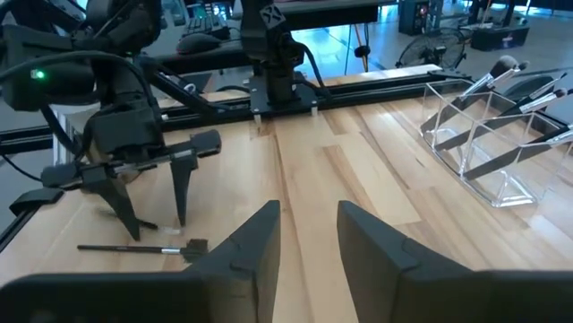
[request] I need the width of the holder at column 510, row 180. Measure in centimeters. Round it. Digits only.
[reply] 12
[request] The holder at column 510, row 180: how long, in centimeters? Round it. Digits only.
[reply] 20
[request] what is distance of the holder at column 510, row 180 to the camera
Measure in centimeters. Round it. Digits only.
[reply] 34
